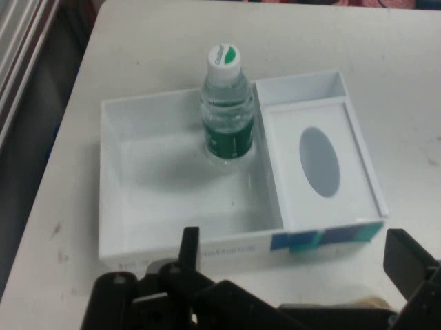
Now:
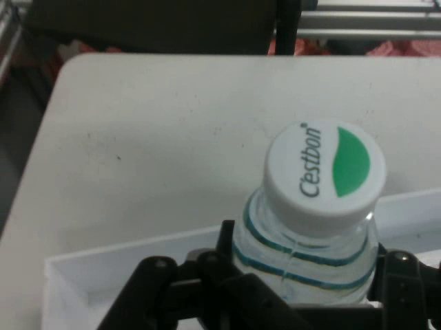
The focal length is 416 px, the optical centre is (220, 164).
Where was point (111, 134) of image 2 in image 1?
[134, 47]
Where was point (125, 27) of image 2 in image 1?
out of view
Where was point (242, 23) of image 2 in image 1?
out of view
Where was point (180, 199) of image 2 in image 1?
[177, 88]
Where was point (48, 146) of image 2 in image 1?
[94, 53]
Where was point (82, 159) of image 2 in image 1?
[116, 62]
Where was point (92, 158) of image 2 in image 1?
[122, 62]
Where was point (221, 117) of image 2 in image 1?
[207, 38]
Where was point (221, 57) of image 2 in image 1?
out of view
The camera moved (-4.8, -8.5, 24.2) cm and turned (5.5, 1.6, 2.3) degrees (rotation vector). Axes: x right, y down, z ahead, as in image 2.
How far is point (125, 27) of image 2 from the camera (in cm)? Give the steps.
In image 1: out of view, so can't triangulate
Estimated depth ≈ 51.8 cm
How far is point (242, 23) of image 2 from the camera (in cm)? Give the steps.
In image 1: out of view, so can't triangulate
Estimated depth ≈ 51.1 cm
